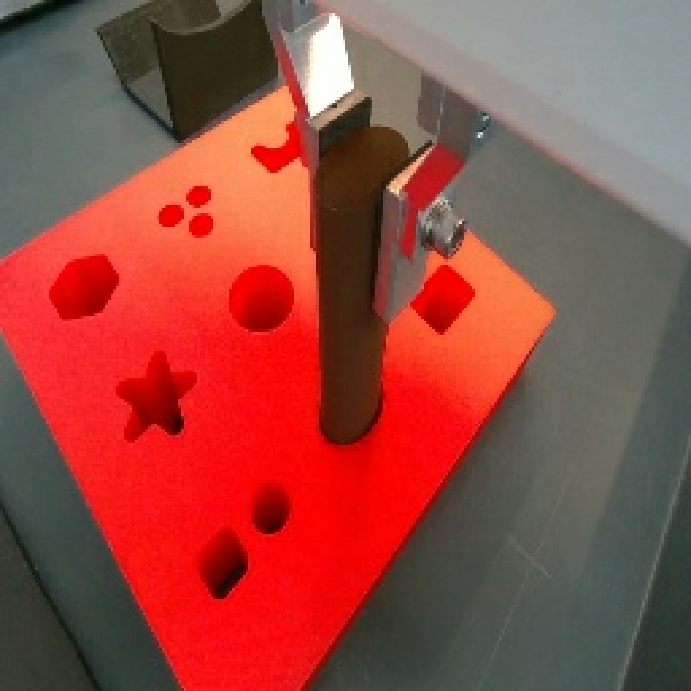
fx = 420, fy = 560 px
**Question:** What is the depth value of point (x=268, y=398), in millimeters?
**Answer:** Point (x=268, y=398) sits about 201 millimeters away.

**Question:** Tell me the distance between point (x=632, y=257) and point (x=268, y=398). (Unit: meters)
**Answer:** 0.304 meters or so.

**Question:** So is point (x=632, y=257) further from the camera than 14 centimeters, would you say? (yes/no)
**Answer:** Yes

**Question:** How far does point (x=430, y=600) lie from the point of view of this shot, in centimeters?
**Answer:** 21.4 centimeters or so.

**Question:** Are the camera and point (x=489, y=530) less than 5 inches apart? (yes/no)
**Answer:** No

